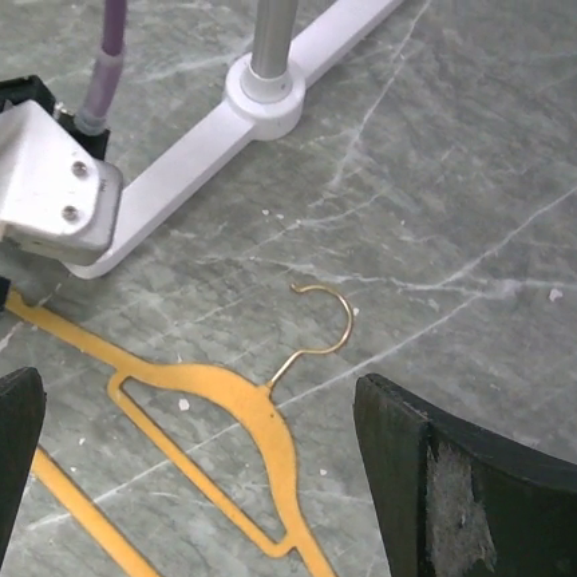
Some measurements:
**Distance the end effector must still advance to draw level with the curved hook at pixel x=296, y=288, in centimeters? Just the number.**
16.2

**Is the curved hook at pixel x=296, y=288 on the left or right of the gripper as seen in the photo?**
right

